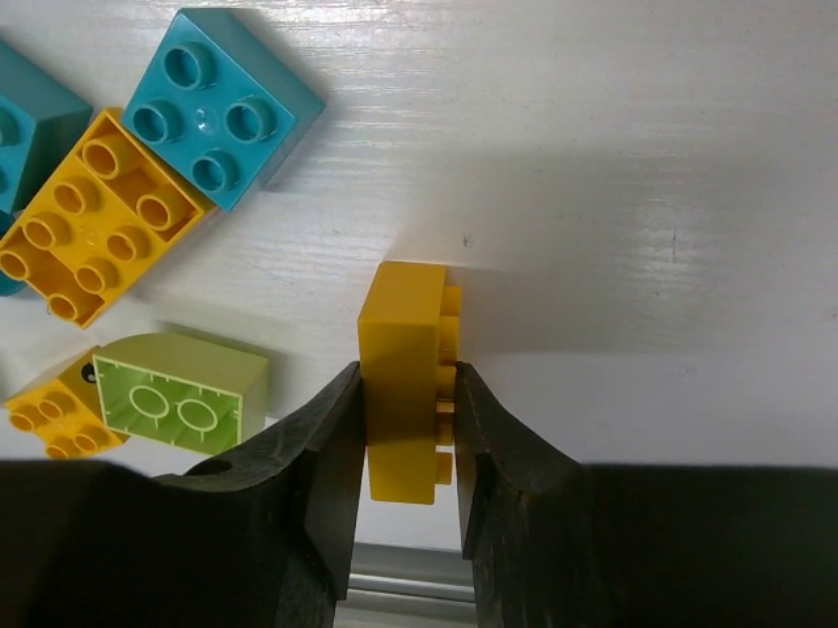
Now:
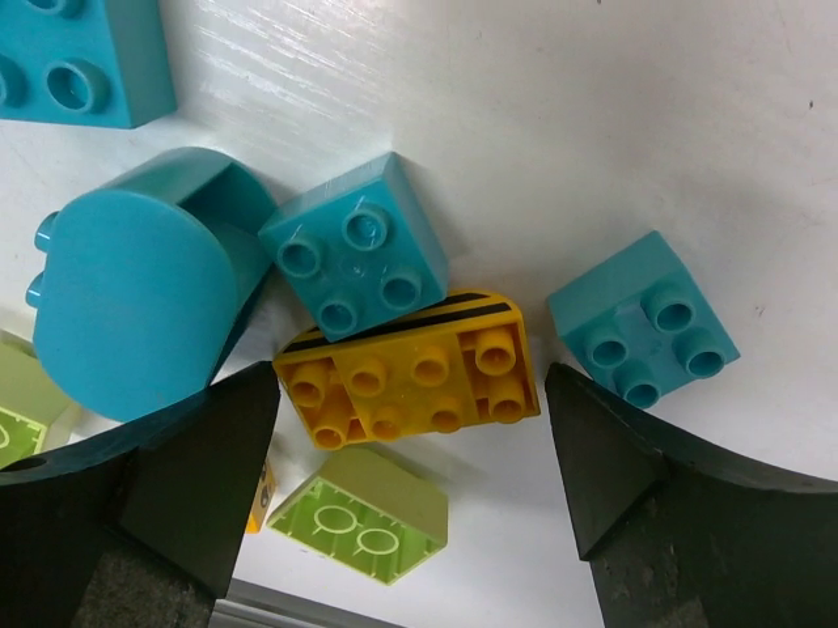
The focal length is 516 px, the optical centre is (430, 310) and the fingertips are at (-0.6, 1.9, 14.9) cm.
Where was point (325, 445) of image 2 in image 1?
[66, 317]
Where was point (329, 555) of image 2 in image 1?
[170, 442]
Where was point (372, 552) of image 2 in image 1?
[200, 430]
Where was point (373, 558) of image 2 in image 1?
[201, 434]
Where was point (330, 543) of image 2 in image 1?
[155, 428]
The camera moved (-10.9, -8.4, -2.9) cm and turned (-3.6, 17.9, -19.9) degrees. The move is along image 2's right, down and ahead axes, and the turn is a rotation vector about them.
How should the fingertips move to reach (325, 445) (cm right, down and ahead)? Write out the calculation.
In image 1: (66, 317)
Lens distortion: small
Corrected for the turn = (66, 317) rotated by (3.6, -17.9, 19.9) degrees = (-223, 77)
Shift in x = -223 − 325 = -548 px
Pixels from centre = -223 − 430 = -653 px
Depth = (focal length × move right − pixels from centre × move ahead) ÷ shift = (516 × (-10.9) − (-653) × (-2.9)) ÷ (-548) = (-5624.4 − 1893.7) ÷ (-548) = -7518.1 ÷ (-548) = 13.7 cm
Right of the camera = (x − centre x) × depth ÷ focal length = (325 − 430) × 13.7 ÷ 516 = -2.8 cm
Down from the camera = (y − centre y) × depth ÷ focal length = (445 − 310) × 13.7 ÷ 516 = 3.6 cm
From the fingertips = (right, down, depth) − fingertips = (-2.8, 3.6, 13.7) − (-0.6, 1.9, 14.9) = (-2.2, 1.7, -1.2) cm
Would the fingertips close on that exact spot? maybe
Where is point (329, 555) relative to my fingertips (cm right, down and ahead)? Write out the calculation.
In image 1: (170, 442)
Lens distortion: small
Corrected for the turn = (170, 442) rotated by (3.6, -17.9, 19.9) degrees = (-108, 286)
Shift in x = -108 − 329 = -437 px
Pixels from centre = -108 − 430 = -538 px
Depth = (focal length × move right − pixels from centre × move ahead) ÷ shift = (516 × (-10.9) − (-538) × (-2.9)) ÷ (-437) = (-5624.4 − 1560.2) ÷ (-437) = -7184.6 ÷ (-437) = 16.4 cm
Right of the camera = (x − centre x) × depth ÷ focal length = (329 − 430) × 16.4 ÷ 516 = -3.2 cm
Down from the camera = (y − centre y) × depth ÷ focal length = (555 − 310) × 16.4 ÷ 516 = 7.8 cm
From the fingertips = (right, down, depth) − fingertips = (-3.2, 7.8, 16.4) − (-0.6, 1.9, 14.9) = (-2.6, 5.9, 1.5) cm
Would the fingertips close on that exact spot? no
